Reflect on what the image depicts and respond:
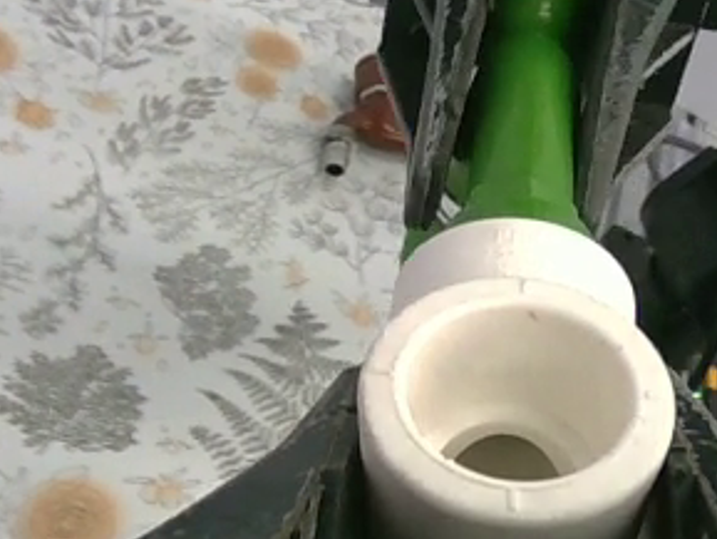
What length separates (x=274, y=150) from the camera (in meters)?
0.62

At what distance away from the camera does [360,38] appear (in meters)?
0.72

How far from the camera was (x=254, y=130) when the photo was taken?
62.1 cm

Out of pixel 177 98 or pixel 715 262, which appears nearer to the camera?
pixel 715 262

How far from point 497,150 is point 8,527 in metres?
0.33

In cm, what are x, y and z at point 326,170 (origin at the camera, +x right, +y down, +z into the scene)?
(-1.8, -6.2, 62.2)

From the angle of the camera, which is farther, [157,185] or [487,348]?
[157,185]

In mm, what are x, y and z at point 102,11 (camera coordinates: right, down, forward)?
(-156, -161, 639)

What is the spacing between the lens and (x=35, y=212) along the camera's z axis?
0.53 meters

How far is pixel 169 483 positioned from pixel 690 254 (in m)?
0.29

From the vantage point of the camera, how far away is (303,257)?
57.3 cm

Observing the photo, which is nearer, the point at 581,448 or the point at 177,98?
the point at 581,448

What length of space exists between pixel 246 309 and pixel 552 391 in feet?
1.41

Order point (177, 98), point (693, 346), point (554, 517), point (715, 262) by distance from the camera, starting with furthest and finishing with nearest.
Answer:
1. point (177, 98)
2. point (693, 346)
3. point (715, 262)
4. point (554, 517)

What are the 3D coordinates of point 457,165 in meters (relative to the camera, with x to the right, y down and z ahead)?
(0.020, -0.021, 0.192)

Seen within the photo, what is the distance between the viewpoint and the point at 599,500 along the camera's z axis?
93 mm

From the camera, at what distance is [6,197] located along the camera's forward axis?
1.724 ft

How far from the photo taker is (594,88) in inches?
6.98

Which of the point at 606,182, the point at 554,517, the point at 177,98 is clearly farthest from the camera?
the point at 177,98

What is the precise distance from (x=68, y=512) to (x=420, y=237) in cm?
30.5

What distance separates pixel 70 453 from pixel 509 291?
1.240 ft

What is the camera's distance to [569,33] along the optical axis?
198 mm

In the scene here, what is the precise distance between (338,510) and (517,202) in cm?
6.3
